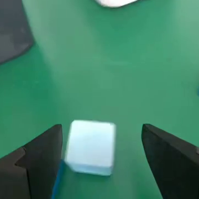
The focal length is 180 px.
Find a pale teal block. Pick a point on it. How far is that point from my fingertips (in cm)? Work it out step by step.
Where the fingertips would meet: at (101, 131), depth: about 10.9 cm
Pale teal block: at (90, 146), depth: about 11.3 cm
Ahead = object depth - fingertip depth = 11.3 - 10.9 = 0.4 cm
Right of the fingertips: about -0.6 cm
Down from the fingertips: about 1.0 cm
Distance = sqrt(ahead^2 + right^2 + down^2) = sqrt(0.4^2 + (-0.6)^2 + 1.0^2) = 1.2 cm
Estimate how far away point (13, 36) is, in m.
0.179
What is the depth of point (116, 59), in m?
0.187
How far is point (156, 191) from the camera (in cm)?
12.2
